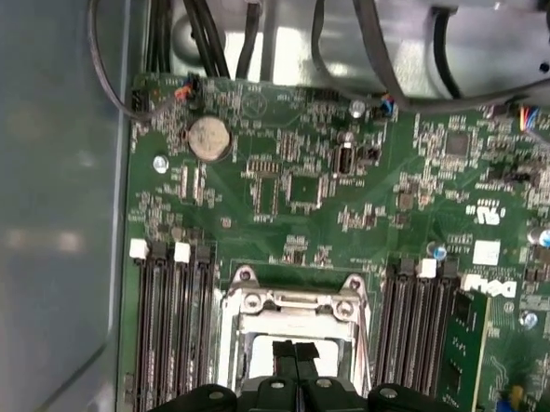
Input: 300 mm — is pixel (x=533, y=302) closer than that to the camera?
1: No 2: Yes
Output: 2
Input: Quick one: depth of pixel (x=523, y=405)?
1: 85 mm 2: 179 mm
Output: 2
Input: Estimate the camera's range to the green board near (x=291, y=191).
1: 185 mm 2: 273 mm
Output: 1
Input: Depth-wise, which is further back, pixel (x=8, y=208) or pixel (x=410, y=379)?
1: pixel (x=410, y=379) 2: pixel (x=8, y=208)
Output: 1
Input: Of pixel (x=44, y=53) and pixel (x=242, y=60), which lies nearer to the camera?
1: pixel (x=242, y=60) 2: pixel (x=44, y=53)
Output: 2
Input: How far are the green board near (x=291, y=191) and pixel (x=44, y=53) from each other?
1: 226 mm 2: 877 mm 3: 114 mm 4: 445 mm
Output: 3
Input: Pixel (x=189, y=28) — depth?
1: 74 mm 2: 314 mm 3: 194 mm 4: 120 mm
Output: 3
Input: Say how far pixel (x=410, y=379) is from pixel (x=523, y=405).
1: 54 mm 2: 30 mm
Output: 1
